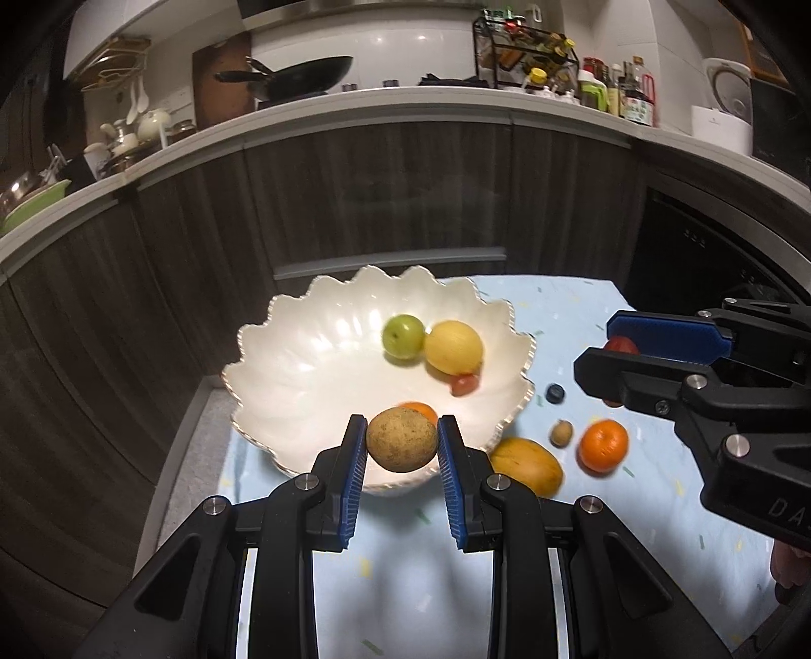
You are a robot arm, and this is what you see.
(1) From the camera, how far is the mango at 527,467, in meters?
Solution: 0.207
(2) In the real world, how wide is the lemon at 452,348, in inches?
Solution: 2.3
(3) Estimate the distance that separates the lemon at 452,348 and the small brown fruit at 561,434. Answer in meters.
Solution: 0.131
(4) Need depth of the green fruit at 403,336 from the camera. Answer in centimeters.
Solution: 31.8
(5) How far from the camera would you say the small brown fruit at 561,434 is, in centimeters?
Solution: 24.5
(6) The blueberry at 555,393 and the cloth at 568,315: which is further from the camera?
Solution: cloth
